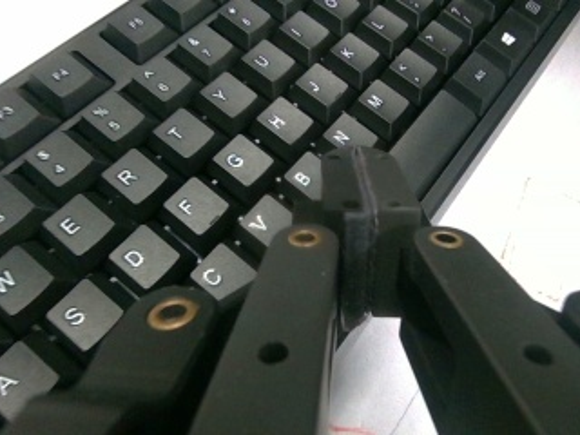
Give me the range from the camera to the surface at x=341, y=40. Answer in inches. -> 5.3
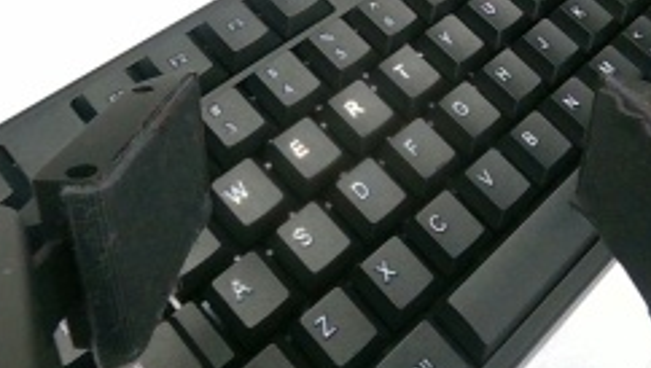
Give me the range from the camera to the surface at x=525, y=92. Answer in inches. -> 6.4
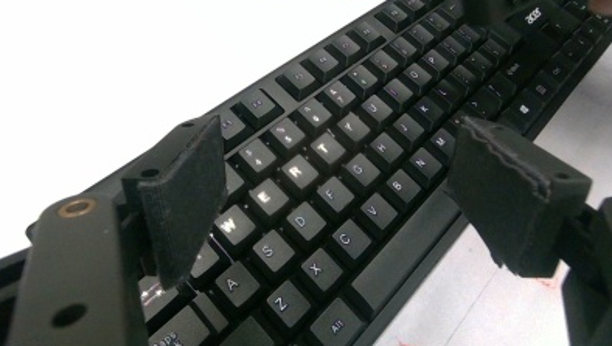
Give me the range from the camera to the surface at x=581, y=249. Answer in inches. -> 2.7
